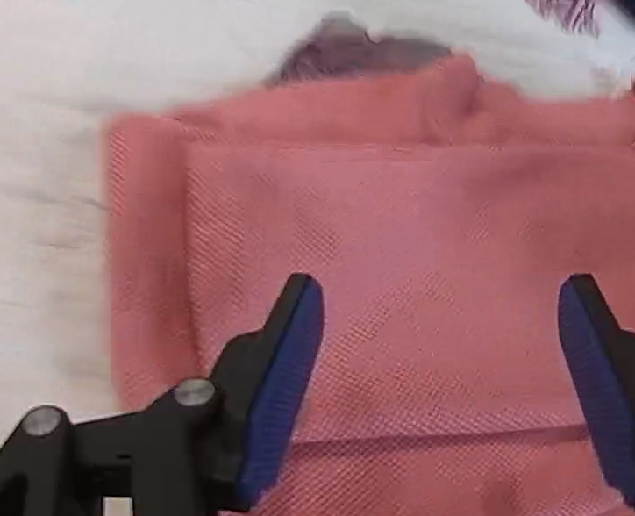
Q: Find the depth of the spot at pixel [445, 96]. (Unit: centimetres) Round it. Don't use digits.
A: Twenty-one centimetres.
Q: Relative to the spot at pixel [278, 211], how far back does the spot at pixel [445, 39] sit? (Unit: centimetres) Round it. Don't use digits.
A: Seven centimetres.
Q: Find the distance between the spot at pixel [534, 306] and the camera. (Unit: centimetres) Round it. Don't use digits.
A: Seventeen centimetres.
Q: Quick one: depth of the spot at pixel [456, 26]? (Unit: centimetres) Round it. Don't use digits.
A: Twenty-five centimetres.
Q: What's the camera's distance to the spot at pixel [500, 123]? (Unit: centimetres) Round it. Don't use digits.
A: Twenty-one centimetres.
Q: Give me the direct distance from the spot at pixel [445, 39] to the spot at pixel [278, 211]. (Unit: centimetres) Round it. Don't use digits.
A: Fourteen centimetres.
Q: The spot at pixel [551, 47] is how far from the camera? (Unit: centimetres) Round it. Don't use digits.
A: Twenty-six centimetres.
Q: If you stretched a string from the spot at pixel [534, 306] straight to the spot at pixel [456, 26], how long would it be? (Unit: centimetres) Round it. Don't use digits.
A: Sixteen centimetres.
